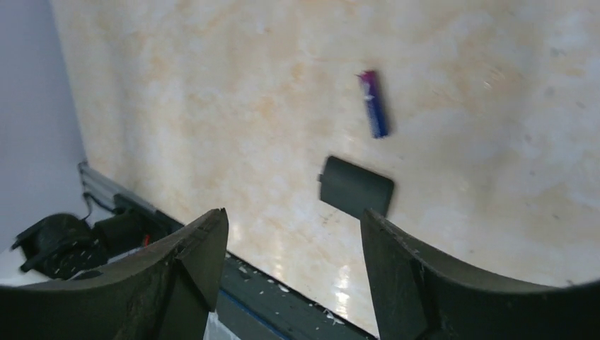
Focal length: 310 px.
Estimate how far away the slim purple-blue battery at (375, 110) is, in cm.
19.8
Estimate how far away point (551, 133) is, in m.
0.15
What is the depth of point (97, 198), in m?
0.66
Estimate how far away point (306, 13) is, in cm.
22.2
